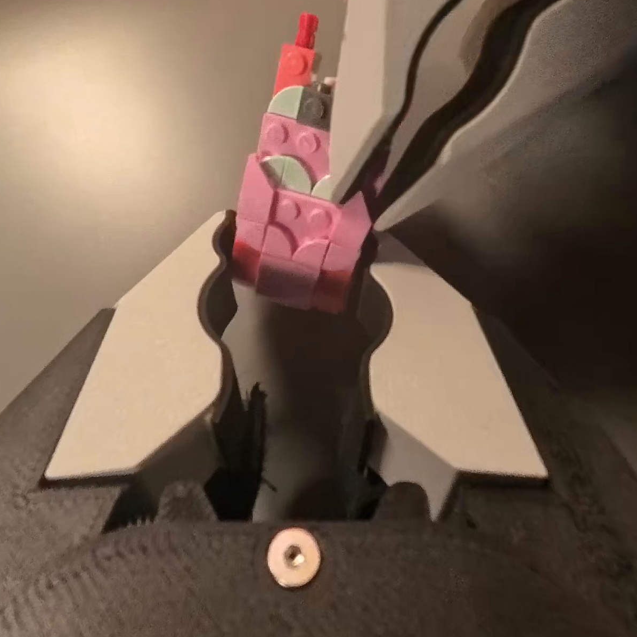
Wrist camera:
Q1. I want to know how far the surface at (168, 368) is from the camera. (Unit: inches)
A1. approx. 3.1 in

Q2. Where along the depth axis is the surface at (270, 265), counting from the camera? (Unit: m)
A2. approx. 0.112 m

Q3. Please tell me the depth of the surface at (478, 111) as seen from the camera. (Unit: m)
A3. approx. 0.083 m

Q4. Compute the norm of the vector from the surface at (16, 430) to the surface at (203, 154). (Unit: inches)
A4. approx. 4.9 in

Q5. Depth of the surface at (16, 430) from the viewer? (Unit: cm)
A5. approx. 6.9 cm

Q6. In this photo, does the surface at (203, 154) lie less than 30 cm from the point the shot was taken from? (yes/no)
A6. yes

